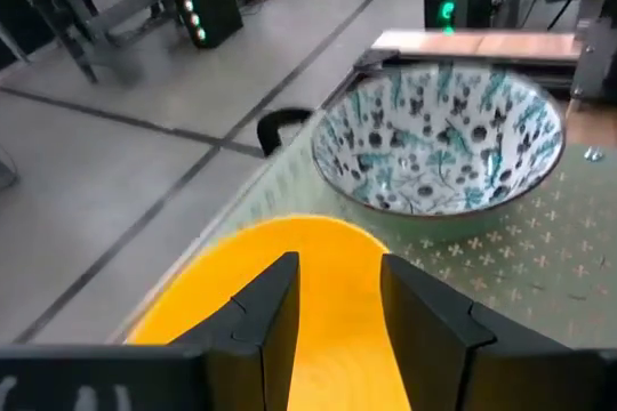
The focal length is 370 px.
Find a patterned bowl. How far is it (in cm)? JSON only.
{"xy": [438, 142], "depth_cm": 23.6}
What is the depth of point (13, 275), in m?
1.925
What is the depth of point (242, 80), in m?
2.859
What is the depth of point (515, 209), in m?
0.215
